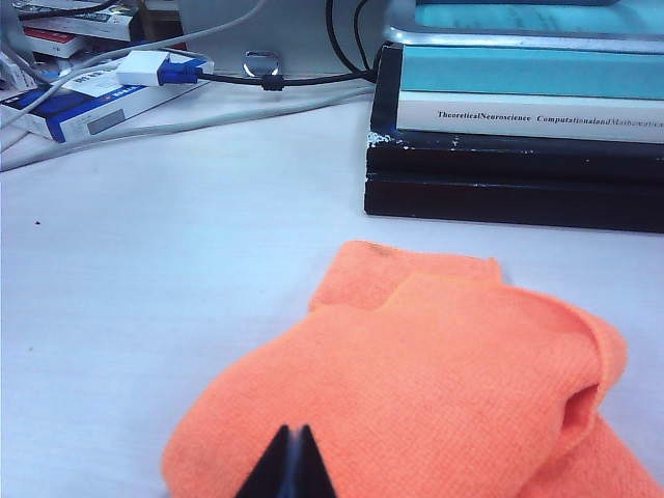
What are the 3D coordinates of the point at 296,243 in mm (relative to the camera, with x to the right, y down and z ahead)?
(-27, -3, 307)

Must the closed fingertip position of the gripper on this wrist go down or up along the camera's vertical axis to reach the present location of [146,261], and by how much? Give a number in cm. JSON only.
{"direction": "up", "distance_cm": 2.8}

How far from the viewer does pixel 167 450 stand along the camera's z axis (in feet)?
0.553

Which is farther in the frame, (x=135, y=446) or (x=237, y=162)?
(x=237, y=162)

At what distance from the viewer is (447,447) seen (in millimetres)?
148

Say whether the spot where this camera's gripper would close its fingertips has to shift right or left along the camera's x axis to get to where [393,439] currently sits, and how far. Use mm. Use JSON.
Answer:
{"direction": "right", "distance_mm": 26}

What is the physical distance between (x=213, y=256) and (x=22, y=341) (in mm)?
108

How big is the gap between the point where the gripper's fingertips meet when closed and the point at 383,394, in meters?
0.072

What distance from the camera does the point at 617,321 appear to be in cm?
25.3

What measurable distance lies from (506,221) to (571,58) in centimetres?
10.9

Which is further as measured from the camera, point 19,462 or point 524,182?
point 524,182

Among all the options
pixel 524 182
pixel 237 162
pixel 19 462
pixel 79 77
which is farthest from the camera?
pixel 79 77

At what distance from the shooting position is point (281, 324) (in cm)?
25.2

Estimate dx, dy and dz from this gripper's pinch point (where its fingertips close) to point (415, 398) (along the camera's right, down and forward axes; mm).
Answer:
(35, 14, 64)

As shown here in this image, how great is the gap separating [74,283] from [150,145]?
0.180 m

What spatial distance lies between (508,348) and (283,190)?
22.1 centimetres

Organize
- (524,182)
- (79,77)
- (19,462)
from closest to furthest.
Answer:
(19,462), (524,182), (79,77)

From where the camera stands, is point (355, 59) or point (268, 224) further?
point (355, 59)

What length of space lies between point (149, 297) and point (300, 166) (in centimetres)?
17.0

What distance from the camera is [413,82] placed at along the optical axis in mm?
316

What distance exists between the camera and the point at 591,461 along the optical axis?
179 mm

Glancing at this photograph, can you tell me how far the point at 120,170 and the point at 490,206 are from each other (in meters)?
0.288

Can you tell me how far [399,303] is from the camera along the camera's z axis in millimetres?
242

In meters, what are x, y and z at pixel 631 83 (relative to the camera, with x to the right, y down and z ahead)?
(0.186, -0.104, 0.300)

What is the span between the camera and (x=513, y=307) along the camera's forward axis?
0.718 ft

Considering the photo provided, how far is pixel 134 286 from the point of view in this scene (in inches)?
10.88

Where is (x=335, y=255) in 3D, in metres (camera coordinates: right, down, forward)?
(-0.001, 0.005, 0.281)
